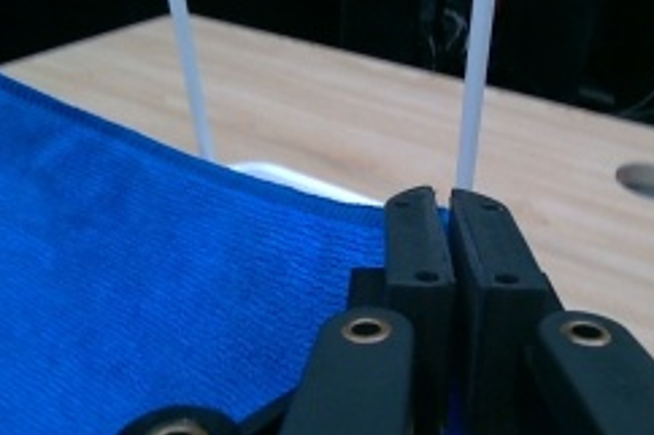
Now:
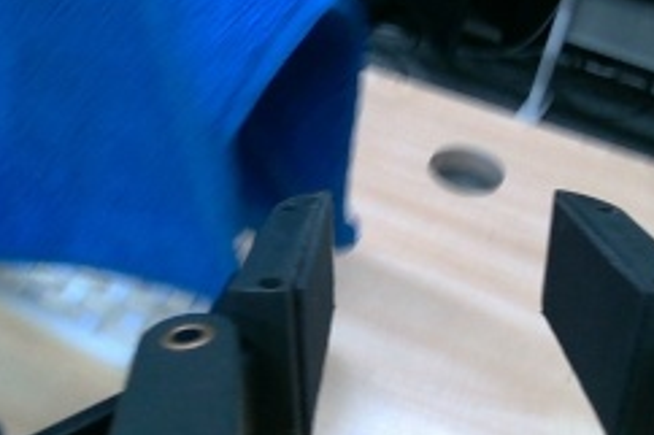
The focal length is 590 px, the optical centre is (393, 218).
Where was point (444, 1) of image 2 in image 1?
[559, 64]
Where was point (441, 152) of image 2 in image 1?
[626, 167]
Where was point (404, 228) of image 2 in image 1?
[605, 227]
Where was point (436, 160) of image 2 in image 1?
[622, 173]
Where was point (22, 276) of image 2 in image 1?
hidden
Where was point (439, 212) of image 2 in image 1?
[636, 214]
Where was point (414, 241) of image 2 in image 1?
[619, 238]
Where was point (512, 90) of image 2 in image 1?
hidden
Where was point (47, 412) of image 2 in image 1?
hidden
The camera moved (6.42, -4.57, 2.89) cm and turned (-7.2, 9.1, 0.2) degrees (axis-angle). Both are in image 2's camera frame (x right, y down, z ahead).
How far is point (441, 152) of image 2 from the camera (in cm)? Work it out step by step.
Same point in image 1: (626, 167)
Lens distortion: small
Without the rotation = (626, 167) rotated by (7.2, -9.1, -0.2) degrees = (526, 95)
Disparity in x = 526 - 441 = 85 px
Pixels from centre = 526 - 393 = 133 px
Depth = (focal length * move right - pixels from centre * move ahead) / disparity = (590 * 6.42 - 133 * 2.89) / 85 = (3787.8 - 384.37) / 85 = 3403.43 / 85 = 40.0 cm
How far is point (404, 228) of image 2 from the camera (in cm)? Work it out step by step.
Same point in image 1: (605, 227)
Lens distortion: small
Without the rotation = (605, 227) rotated by (7.2, -9.1, -0.2) degrees = (505, 153)
Disparity in x = 505 - 404 = 101 px
Pixels from centre = 505 - 393 = 112 px
Depth = (focal length * move right - pixels from centre * move ahead) / disparity = (590 * 6.42 - 112 * 2.89) / 101 = (3787.8 - 323.68) / 101 = 3464.12 / 101 = 34.3 cm
